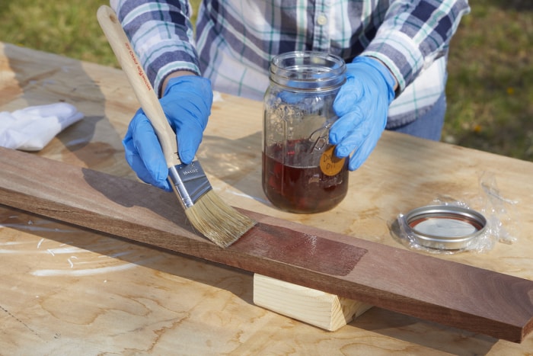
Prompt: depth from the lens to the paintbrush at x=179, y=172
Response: The depth is 1.079 m.

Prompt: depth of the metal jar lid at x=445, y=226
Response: The depth is 1.140 m.

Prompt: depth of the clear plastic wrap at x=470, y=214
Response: The depth is 1.147 m.

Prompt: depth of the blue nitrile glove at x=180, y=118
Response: The depth is 1.148 m.

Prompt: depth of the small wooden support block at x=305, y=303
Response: The depth is 1.013 m.

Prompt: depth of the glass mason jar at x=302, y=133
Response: The depth is 1.130 m.

